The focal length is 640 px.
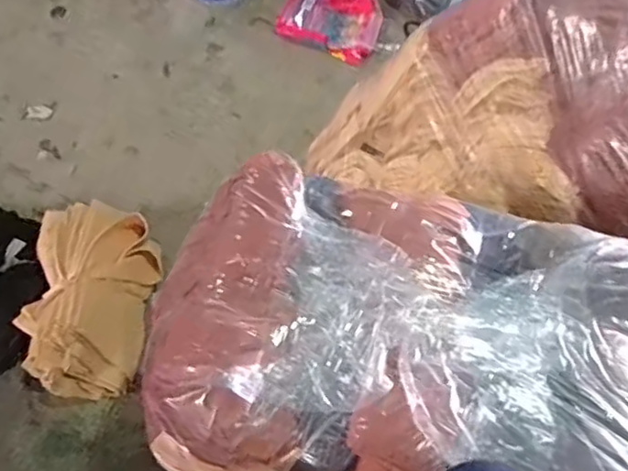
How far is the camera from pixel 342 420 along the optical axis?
1.822 feet

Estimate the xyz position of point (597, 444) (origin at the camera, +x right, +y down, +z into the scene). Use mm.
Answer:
(248, 183, 539)

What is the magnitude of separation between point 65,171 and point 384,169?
87.9cm

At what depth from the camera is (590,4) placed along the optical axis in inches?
38.96

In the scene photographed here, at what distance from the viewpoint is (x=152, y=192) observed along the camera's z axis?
1.631 m

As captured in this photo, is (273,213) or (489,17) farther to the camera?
(489,17)

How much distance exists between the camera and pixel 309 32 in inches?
72.62

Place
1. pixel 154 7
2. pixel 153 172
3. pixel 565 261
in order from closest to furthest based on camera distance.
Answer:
1. pixel 565 261
2. pixel 153 172
3. pixel 154 7

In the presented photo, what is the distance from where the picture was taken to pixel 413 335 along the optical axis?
0.581 meters

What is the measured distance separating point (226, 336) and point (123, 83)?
133.6cm

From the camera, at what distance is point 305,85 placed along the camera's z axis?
5.881 ft

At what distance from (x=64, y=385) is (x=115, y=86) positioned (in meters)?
0.835

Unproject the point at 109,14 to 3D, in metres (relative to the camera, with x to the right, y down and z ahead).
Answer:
(-0.576, -0.620, 1.852)

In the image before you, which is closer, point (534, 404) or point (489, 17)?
point (534, 404)

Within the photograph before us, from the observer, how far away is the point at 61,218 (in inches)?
53.23

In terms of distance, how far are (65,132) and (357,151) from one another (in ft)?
2.798

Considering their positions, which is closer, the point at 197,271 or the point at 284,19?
the point at 197,271

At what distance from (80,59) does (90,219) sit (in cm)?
64.6

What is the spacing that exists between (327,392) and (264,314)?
9.2 cm

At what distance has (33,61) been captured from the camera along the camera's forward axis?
1.779 meters

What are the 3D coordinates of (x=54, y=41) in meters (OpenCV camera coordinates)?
(-0.724, -0.537, 1.831)

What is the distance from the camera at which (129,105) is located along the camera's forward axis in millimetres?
1708

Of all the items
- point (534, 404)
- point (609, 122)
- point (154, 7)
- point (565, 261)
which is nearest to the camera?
point (534, 404)
